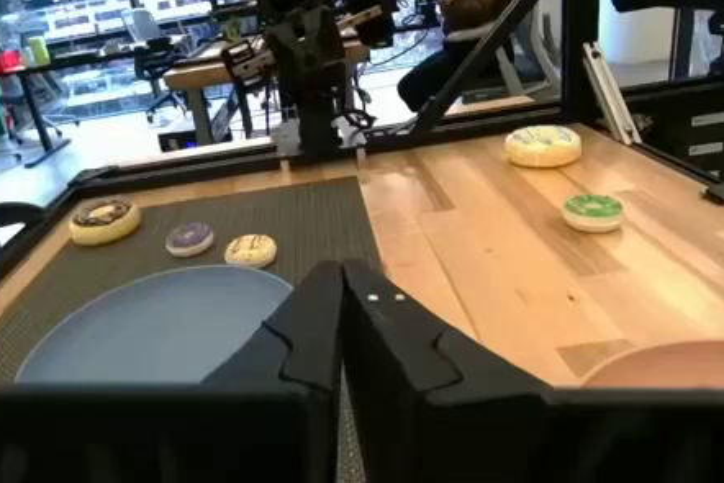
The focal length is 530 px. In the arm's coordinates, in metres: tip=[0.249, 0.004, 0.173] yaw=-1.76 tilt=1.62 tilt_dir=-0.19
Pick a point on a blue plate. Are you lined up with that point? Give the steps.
Blue plate: pixel (154, 334)
Spot straight below the gripper: below the picture
Offset right in the picture ≈ -0.156 m
Offset up in the picture ≈ 0.282 m
Picture right, in the arm's axes = (cos(yaw), sin(yaw)) = (cos(-1.76), sin(-1.76)) = (-0.188, -0.982)
Picture up, in the arm's axes = (-sin(yaw), cos(yaw)) = (0.982, -0.188)
Move = offset right · picture right + offset up · picture up = -0.156 · (-0.188, -0.982) + 0.282 · (0.982, -0.188) = (0.306, 0.100) m
Goal = tip + move = (0.249, 0.004) + (0.306, 0.100) = (0.555, 0.104) m
Length of the move = √(0.306² + 0.100²) = 0.322 m
Lined up (within 0.02 m)? 0.322 ≥ 0.02, so no
